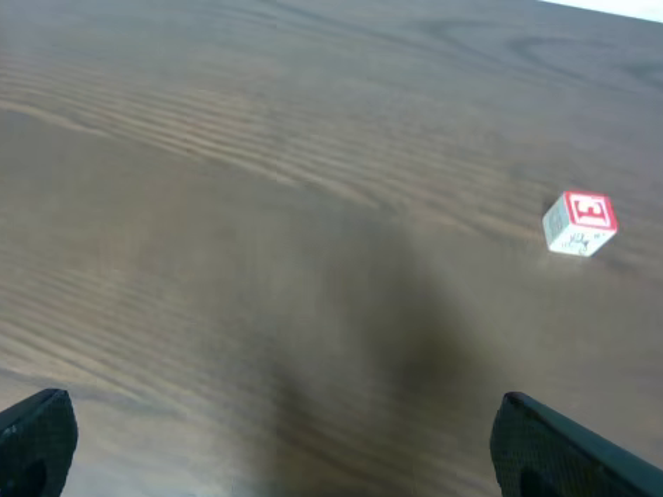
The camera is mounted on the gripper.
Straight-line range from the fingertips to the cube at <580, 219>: 0.29 m.
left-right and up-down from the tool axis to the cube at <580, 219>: Right 0.20 m / down 0.04 m.
